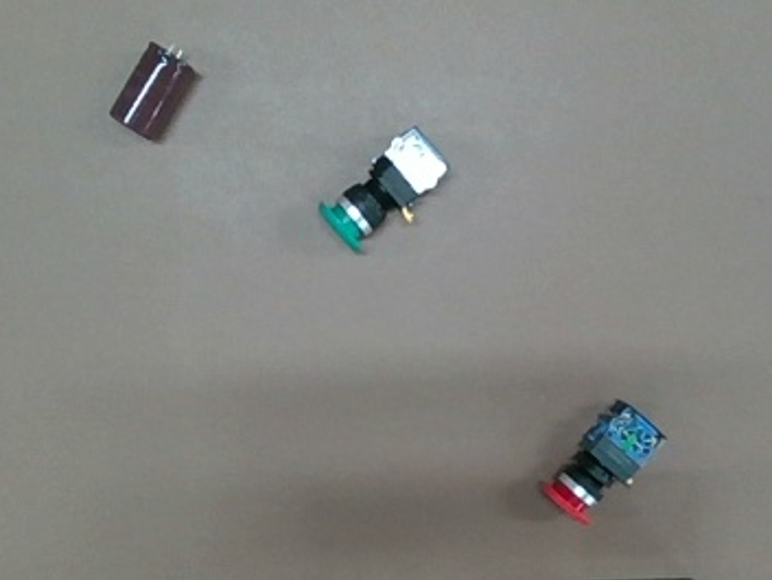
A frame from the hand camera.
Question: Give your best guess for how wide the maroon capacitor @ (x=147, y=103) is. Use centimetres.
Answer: I'd put it at 3.1 cm.

